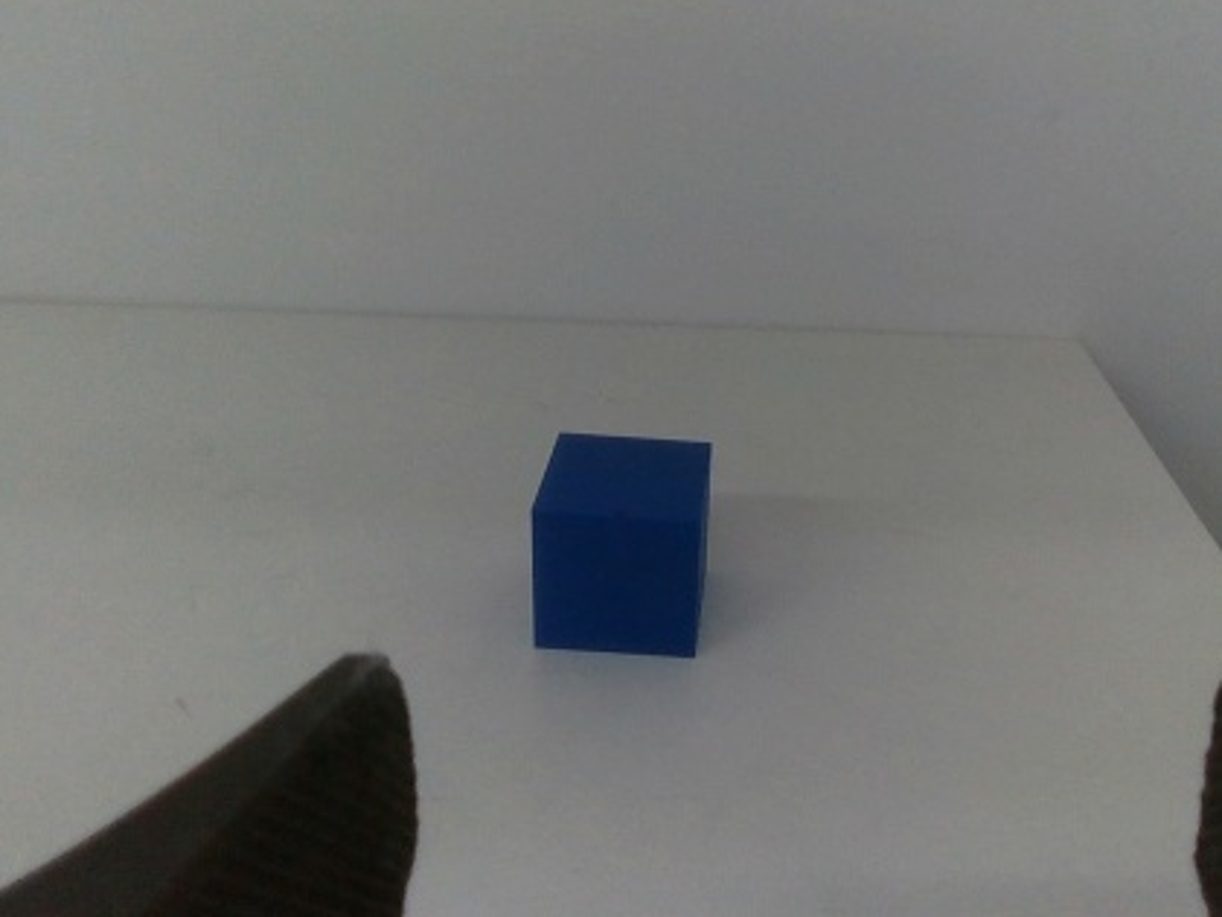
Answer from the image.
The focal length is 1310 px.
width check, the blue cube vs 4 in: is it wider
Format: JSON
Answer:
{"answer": false}
